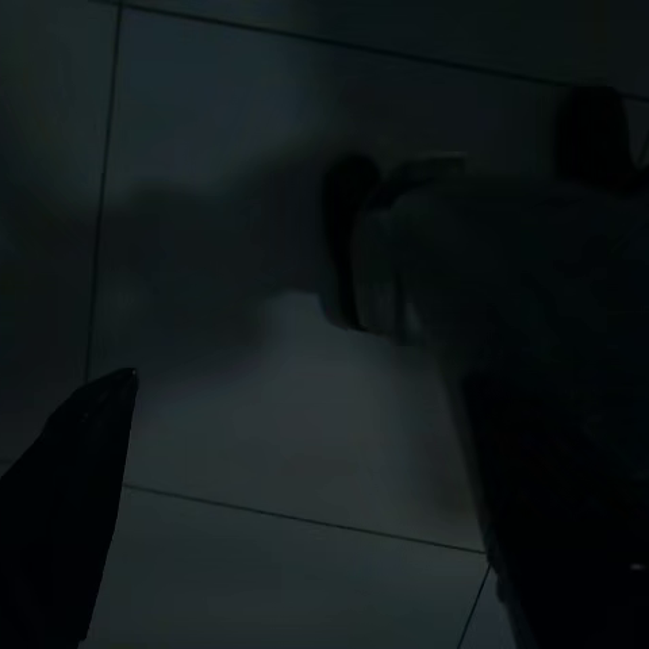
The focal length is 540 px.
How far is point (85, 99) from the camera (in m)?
0.510
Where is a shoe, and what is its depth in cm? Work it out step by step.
Position in the image: (592, 141)
Edges: (556, 139), (628, 139)
Span in pixels = 628 - 556 = 72 px
Physical span ≈ 6.8 cm
Distance from the camera = focal length · physical span / span in pixels = 540 · 6.8 / 72 = 51.0 cm
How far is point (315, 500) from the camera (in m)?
0.614
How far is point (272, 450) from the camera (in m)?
0.594
